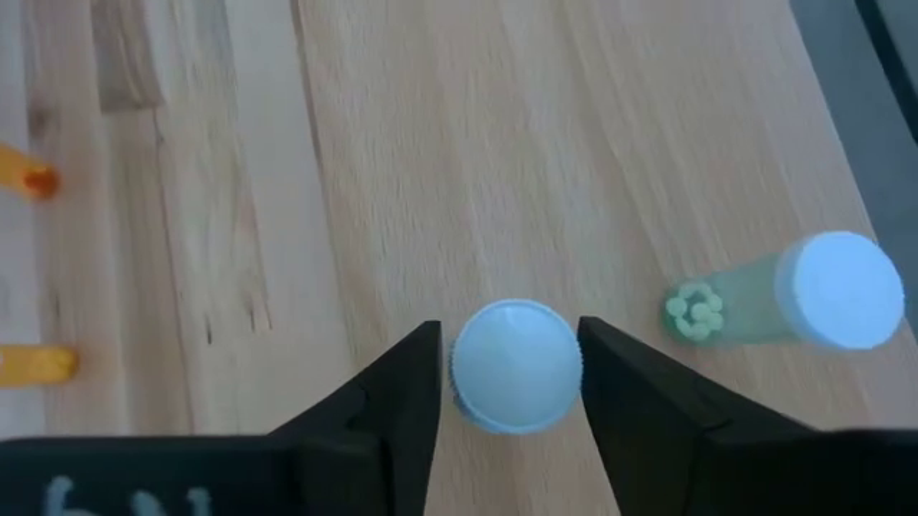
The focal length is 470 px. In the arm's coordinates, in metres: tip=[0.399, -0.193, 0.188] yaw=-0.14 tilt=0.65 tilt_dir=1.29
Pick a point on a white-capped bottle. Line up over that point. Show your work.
White-capped bottle: pixel (517, 364)
Spot straight below the gripper: (512, 339)
Gap right in the image ~ -0.003 m
Gap up in the image ~ -0.007 m
Image right, in the arm's axes = (cos(yaw), sin(yaw)) = (cos(-0.14), sin(-0.14)) = (0.990, -0.140)
Image up, in the arm's axes = (-sin(yaw), cos(yaw)) = (0.140, 0.990)
Move = gap right * image right + gap up * image up = -0.003 * (0.990, -0.140) + (-0.007) * (0.140, 0.990) = (-0.004, -0.007) m
Goal = tip + move = (0.399, -0.193) + (-0.004, -0.007) = (0.395, -0.200) m
Distance to move = sqrt((-0.004)**2 + (-0.007)**2) = 0.008 m
Already lined up (within 0.02 m)? 0.008 < 0.02, so yes
